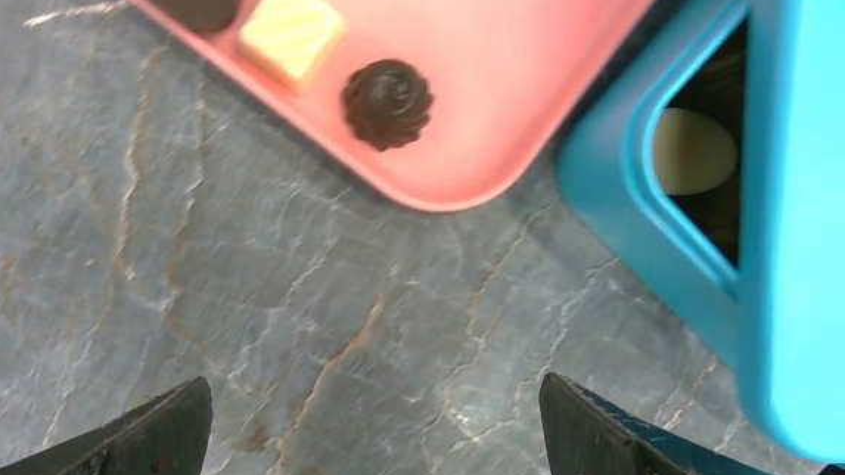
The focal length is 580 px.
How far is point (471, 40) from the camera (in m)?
0.194
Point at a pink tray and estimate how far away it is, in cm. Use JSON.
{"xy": [509, 40], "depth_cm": 19.4}
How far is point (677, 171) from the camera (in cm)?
18.4
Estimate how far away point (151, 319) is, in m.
0.207
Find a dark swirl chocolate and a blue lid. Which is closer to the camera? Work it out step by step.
Dark swirl chocolate: pixel (388, 99), depth ≈ 18.1 cm
Blue lid: pixel (791, 365), depth ≈ 14.8 cm
Comparison: 14.8 < 18.1
Answer: blue lid
